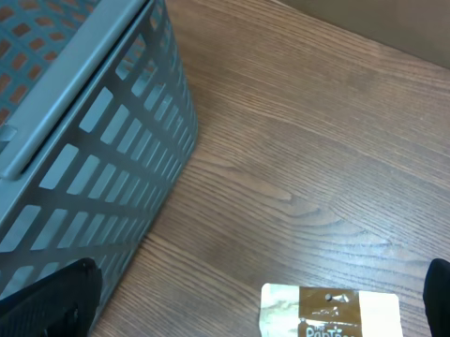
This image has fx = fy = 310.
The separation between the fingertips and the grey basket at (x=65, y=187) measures 0.130 m.
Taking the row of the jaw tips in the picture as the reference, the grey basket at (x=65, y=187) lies above it.
